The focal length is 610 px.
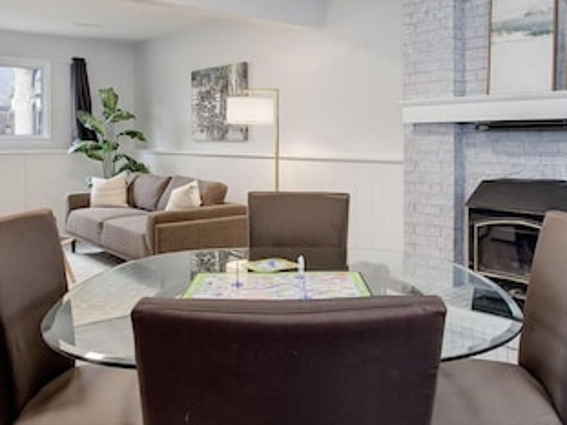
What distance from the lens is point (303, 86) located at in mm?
5147

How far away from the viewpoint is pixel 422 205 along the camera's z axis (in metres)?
3.75

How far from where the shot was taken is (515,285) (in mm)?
3252

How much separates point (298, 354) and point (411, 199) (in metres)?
3.02

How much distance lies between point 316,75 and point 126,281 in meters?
3.17

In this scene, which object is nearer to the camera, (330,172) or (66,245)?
(330,172)

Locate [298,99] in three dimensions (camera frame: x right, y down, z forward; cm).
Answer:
(13, -98, 523)

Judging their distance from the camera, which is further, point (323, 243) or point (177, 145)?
point (177, 145)

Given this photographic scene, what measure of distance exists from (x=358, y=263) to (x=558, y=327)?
927 millimetres

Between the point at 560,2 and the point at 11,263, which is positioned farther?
the point at 560,2

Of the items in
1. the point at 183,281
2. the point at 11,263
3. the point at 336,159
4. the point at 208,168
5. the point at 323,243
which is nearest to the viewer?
the point at 11,263

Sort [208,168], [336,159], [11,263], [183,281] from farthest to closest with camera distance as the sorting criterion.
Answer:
[208,168]
[336,159]
[183,281]
[11,263]

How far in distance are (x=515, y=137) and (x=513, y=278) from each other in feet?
2.56

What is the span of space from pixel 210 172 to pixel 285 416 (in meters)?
5.54

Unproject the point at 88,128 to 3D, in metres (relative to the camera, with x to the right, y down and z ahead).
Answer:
(-2.25, -1.00, 7.35)

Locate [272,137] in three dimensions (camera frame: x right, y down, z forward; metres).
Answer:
(-0.09, -0.69, 5.59)

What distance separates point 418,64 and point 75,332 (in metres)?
2.73

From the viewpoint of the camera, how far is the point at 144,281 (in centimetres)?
226

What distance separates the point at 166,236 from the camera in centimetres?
461

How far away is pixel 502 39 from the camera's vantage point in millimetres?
3265

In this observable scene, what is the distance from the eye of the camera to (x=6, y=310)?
1651 millimetres

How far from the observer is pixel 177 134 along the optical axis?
700cm

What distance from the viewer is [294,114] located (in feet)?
17.3
